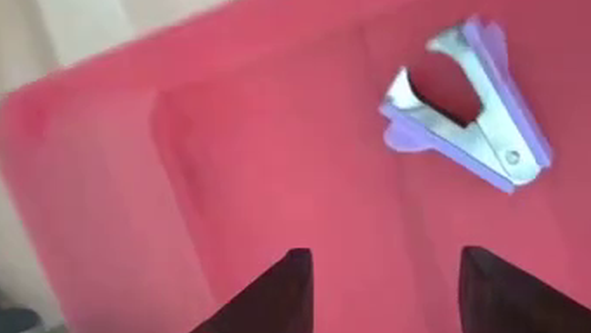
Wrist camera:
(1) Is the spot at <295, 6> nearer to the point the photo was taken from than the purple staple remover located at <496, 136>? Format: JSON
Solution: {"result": false}
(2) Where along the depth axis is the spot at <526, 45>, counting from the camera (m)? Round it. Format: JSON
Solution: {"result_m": 0.18}
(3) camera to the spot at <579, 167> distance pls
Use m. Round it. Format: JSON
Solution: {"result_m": 0.18}
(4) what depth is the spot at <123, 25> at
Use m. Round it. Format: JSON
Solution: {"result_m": 0.23}
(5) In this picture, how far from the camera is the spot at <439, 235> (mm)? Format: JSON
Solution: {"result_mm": 206}
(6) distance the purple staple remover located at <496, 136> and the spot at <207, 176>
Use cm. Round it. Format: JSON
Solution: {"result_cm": 12}
